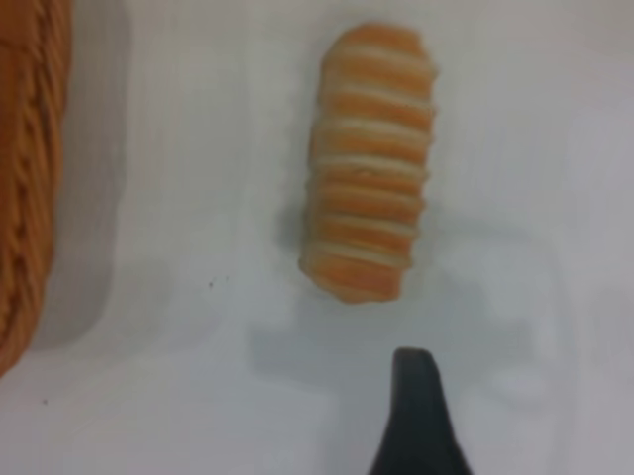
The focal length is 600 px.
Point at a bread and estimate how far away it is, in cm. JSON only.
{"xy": [369, 162], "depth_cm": 29.7}
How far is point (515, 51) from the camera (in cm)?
35.1
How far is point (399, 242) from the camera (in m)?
0.301
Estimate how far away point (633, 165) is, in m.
0.354
